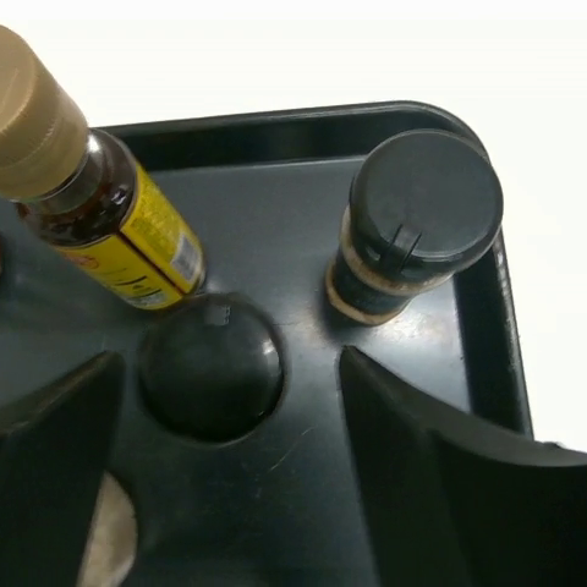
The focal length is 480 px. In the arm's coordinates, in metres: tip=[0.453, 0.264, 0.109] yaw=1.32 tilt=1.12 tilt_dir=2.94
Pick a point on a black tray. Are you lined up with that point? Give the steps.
Black tray: at (258, 510)
Where the gripper would land if it went straight down: (253, 379)
Error right in the image ≈ 0.001 m
Error up in the image ≈ -0.057 m
Image right, in the arm's axes = (cos(yaw), sin(yaw)) = (cos(1.32), sin(1.32)) = (0.248, 0.969)
Image up, in the arm's axes = (-sin(yaw), cos(yaw)) = (-0.969, 0.248)
Move = error right * image right + error up * image up = 0.001 * (0.248, 0.969) + (-0.057) * (-0.969, 0.248) = (0.055, -0.013) m
New position = tip + move = (0.453, 0.264) + (0.055, -0.013) = (0.508, 0.251) m
Distance to move = sqrt(0.055^2 + (-0.013)^2) = 0.057 m
Lined up (within 0.02 m)? 0.057 >= 0.02, so no
